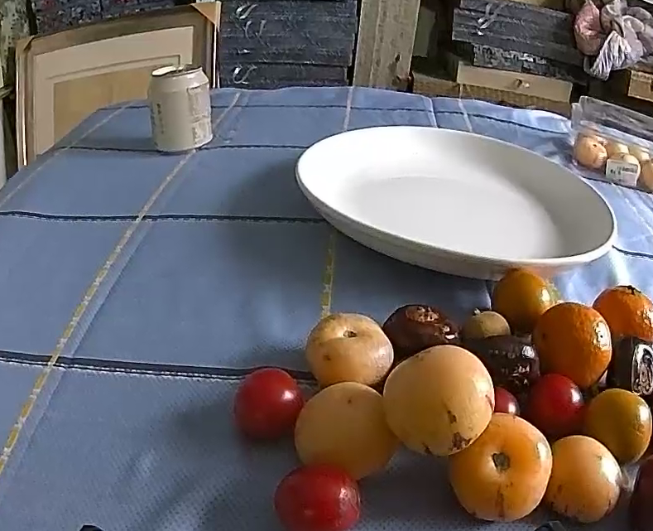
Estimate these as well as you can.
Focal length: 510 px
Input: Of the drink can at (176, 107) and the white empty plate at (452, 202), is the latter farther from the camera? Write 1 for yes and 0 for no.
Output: 0
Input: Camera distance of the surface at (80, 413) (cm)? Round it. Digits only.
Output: 23
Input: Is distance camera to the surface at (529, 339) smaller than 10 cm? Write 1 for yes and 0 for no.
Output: 0
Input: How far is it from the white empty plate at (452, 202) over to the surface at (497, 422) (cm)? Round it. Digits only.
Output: 26
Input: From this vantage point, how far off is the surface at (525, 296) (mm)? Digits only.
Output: 276
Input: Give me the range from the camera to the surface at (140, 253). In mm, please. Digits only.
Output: 354
